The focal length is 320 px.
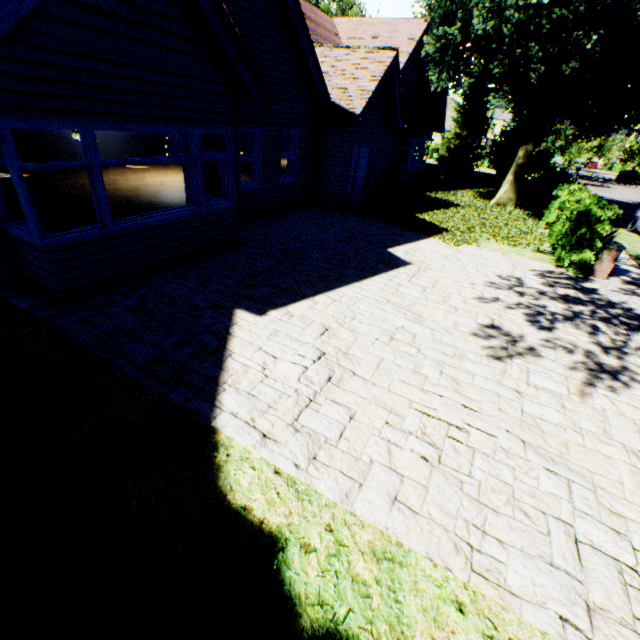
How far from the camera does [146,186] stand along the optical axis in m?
12.5

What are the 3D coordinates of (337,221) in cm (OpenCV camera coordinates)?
(62, -348, 1131)

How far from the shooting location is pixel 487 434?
3.89m

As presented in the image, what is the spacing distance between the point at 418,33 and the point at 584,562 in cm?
2133

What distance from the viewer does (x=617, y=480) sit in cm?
354

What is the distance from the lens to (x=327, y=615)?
7.57 ft

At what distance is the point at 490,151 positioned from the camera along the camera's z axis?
23.3 meters

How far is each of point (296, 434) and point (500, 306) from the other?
5604 millimetres

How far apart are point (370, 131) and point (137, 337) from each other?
12.6 meters

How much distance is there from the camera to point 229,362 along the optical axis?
446 cm

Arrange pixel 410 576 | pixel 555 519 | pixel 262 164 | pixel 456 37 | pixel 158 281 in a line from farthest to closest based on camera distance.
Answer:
pixel 456 37, pixel 262 164, pixel 158 281, pixel 555 519, pixel 410 576

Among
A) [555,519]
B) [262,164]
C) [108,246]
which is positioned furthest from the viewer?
[262,164]

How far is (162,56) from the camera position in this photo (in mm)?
5230

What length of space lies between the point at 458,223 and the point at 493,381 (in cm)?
990

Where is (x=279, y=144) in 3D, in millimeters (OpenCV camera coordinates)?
(-1299, -5630, 10266)

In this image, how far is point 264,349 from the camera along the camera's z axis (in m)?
4.79

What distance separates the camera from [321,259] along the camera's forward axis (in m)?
8.10

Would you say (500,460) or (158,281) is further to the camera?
(158,281)

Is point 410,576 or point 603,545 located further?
point 603,545

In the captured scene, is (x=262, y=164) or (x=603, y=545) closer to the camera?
(x=603, y=545)

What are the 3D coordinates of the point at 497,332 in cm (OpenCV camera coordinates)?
(333, 23, 600)

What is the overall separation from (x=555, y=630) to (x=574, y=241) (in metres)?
9.69

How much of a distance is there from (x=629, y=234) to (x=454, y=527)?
60.5ft
